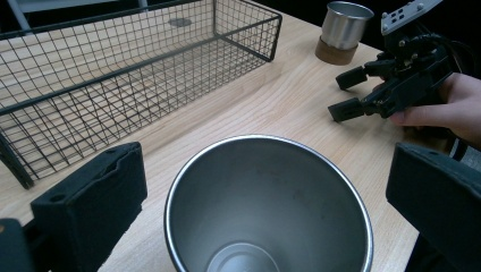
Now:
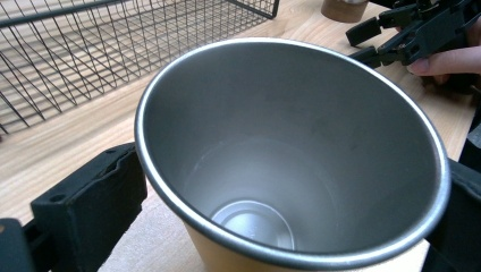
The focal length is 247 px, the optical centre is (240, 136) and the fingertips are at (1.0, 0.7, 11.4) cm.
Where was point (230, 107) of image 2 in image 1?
[229, 179]
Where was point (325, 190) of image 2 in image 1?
[303, 244]
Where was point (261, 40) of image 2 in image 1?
[252, 133]
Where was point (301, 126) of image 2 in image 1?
[284, 192]
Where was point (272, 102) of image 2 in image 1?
[262, 174]
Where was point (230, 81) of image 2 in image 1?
[229, 163]
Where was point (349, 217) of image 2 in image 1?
[319, 270]
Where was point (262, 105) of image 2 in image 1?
[254, 176]
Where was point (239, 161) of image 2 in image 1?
[236, 214]
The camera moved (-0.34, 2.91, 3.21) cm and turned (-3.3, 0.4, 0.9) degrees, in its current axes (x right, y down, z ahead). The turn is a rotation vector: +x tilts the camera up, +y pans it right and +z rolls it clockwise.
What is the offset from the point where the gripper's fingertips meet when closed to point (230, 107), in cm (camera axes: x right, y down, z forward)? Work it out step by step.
Match in image 1: (229, 179)
Lens distortion: small
Corrected for the turn = (229, 179) rotated by (3.3, -0.4, -0.9) degrees = (228, 165)
Shift in y = 165 - 107 = 58 px
Pixels from centre = 165 - 136 = 29 px
Depth = (focal length * move down - pixels from centre * move ahead) / shift = (247 * 2.91 - 29 * 3.21) / 58 = (718.77 - 93.09) / 58 = 625.68 / 58 = 10.8 cm
Right of the camera = (x - centre x) * depth / focal length = (230 - 240) * 10.8 / 247 = -0.4 cm
Down from the camera = (y - centre y) * depth / focal length = (107 - 136) * 10.8 / 247 = -1.3 cm
From the fingertips = (right, down, depth) - fingertips = (-0.4, -1.3, 10.8) - (1.0, 0.7, 11.4) = (-1.4, -2.0, -0.6) cm
If I closed now, would that point be between the fingertips? no
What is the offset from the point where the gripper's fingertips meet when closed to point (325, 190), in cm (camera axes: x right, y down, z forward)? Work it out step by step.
Match in image 1: (303, 244)
Lens distortion: small
Corrected for the turn = (303, 244) rotated by (3.3, -0.4, -0.9) degrees = (301, 226)
Shift in y = 226 - 190 = 36 px
Pixels from centre = 226 - 136 = 90 px
Depth = (focal length * move down - pixels from centre * move ahead) / shift = (247 * 2.91 - 90 * 3.21) / 36 = (718.77 - 288.9) / 36 = 429.87 / 36 = 11.9 cm
Right of the camera = (x - centre x) * depth / focal length = (325 - 240) * 11.9 / 247 = 4.1 cm
Down from the camera = (y - centre y) * depth / focal length = (190 - 136) * 11.9 / 247 = 2.6 cm
From the fingertips = (right, down, depth) - fingertips = (4.1, 2.6, 11.9) - (1.0, 0.7, 11.4) = (3.1, 1.9, 0.5) cm
If I closed now, would that point be between the fingertips? no
